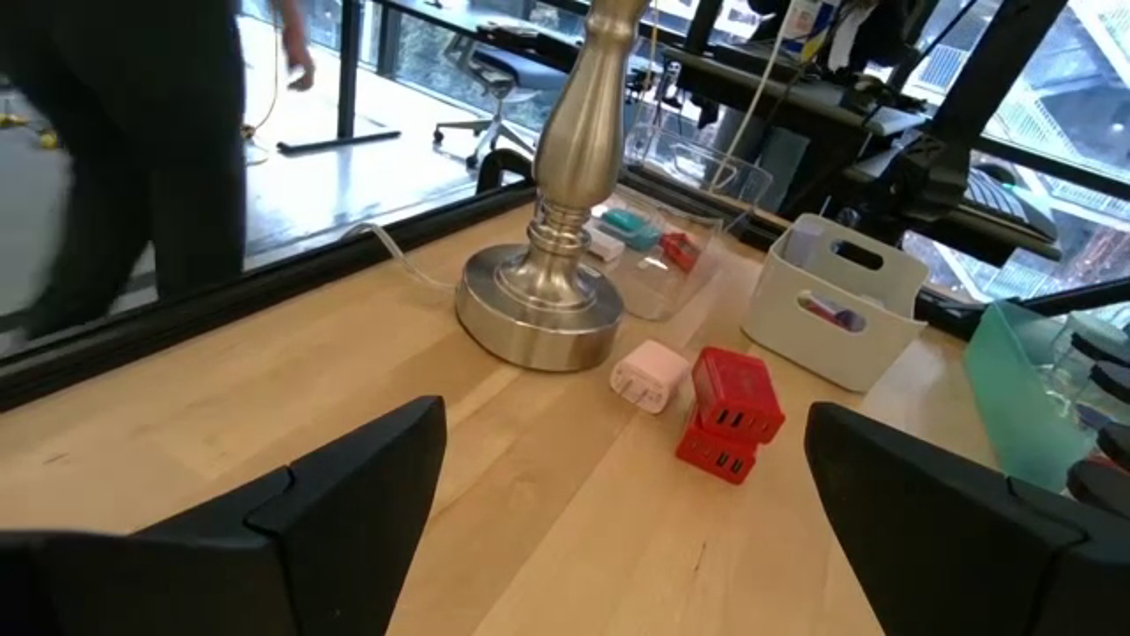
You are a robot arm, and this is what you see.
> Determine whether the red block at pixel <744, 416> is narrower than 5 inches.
Yes.
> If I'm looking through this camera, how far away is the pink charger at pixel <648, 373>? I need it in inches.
It's roughly 15.5 inches from the lens.
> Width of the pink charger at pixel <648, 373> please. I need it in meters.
Maybe 0.041 meters.
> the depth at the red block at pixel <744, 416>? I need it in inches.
It's about 13.5 inches away.
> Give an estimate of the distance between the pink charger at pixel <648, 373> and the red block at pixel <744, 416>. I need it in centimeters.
It comes to 7.5 centimeters.
